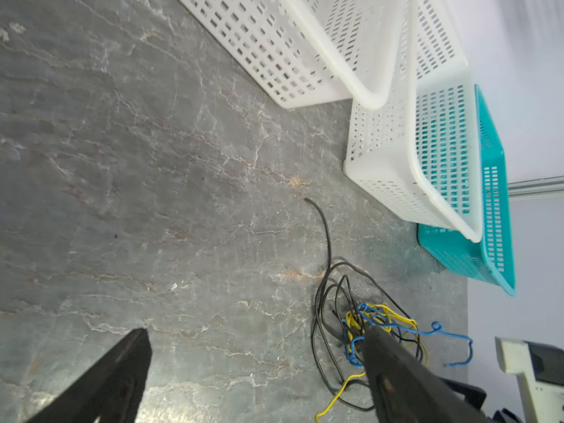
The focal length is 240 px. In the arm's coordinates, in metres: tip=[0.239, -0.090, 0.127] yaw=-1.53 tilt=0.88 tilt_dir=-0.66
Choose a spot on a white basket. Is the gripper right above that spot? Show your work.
White basket: pixel (317, 54)
Spot straight below the gripper: (156, 300)
Error right in the picture ≈ 0.078 m
Error up in the picture ≈ 0.171 m
Picture right, in the arm's axes = (cos(yaw), sin(yaw)) = (cos(-1.53), sin(-1.53)) = (0.041, -0.999)
Picture up, in the arm's axes = (-sin(yaw), cos(yaw)) = (0.999, 0.041)
Move = error right × picture right + error up × picture up = 0.078 × (0.041, -0.999) + 0.171 × (0.999, 0.041) = (0.174, -0.071) m
Goal = tip + move = (0.239, -0.090) + (0.174, -0.071) = (0.413, -0.161) m
Distance to move = √(0.174² + (-0.071)²) = 0.188 m
Lined up (within 0.02 m)? 0.188 ≥ 0.02, so no
